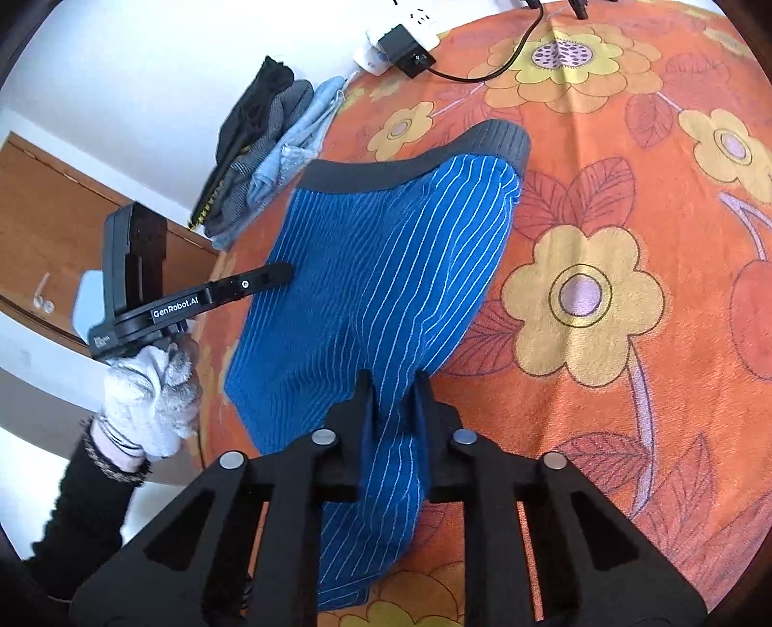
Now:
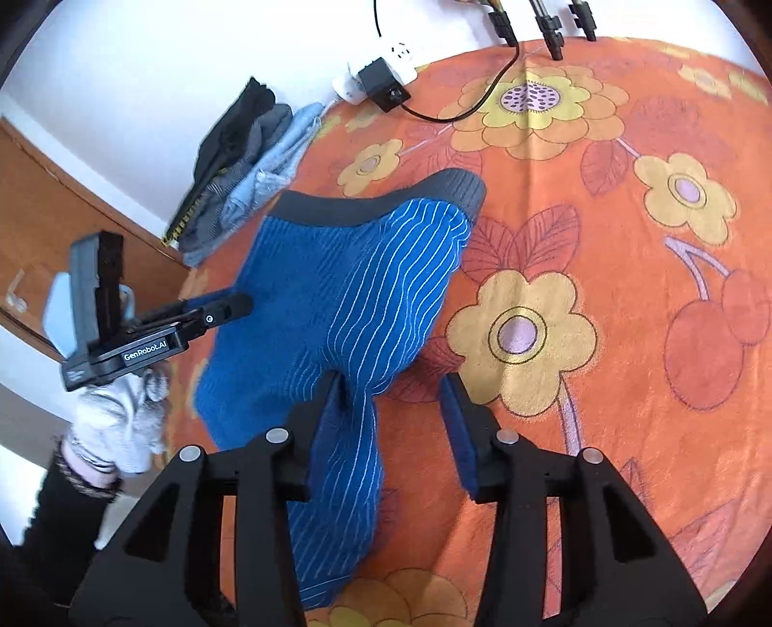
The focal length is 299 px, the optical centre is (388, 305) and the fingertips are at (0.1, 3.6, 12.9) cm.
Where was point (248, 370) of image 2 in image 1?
[281, 347]
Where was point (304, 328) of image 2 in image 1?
[342, 300]
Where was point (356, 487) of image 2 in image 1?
[394, 480]
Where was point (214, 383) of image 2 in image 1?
[245, 363]
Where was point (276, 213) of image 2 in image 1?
[305, 185]
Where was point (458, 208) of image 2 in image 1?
[507, 162]
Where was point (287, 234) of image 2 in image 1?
[318, 205]
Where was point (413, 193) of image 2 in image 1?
[454, 150]
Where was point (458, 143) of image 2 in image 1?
[493, 100]
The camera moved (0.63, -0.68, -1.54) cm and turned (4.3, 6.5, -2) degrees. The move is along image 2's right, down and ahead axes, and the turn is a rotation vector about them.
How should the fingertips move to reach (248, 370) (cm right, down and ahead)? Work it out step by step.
Same point in image 1: (281, 347)
Lens distortion: too large to triangulate
Estimated depth ~ 19.9 cm
Right of the camera ~ -10.3 cm
Down from the camera ~ 4.8 cm
From the fingertips = (right, down, depth) - fingertips = (-10.3, 4.8, 19.9) - (0.1, 3.6, 12.9) = (-10.4, 1.2, 7.0) cm
Between the fingers? no
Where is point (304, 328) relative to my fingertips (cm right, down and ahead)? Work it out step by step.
Same point in image 1: (342, 300)
Lens distortion: small
Corrected for the turn = (342, 300) rotated by (-4.3, -6.5, 2) degrees = (306, 320)
Shift in y = 320 - 328 = -8 px, too small to triangulate
Estimated depth ~ 18.3 cm
Right of the camera ~ -5.3 cm
Down from the camera ~ 1.5 cm
From the fingertips = (right, down, depth) - fingertips = (-5.3, 1.5, 18.3) - (0.1, 3.6, 12.9) = (-5.4, -2.1, 5.4) cm
Between the fingers? no
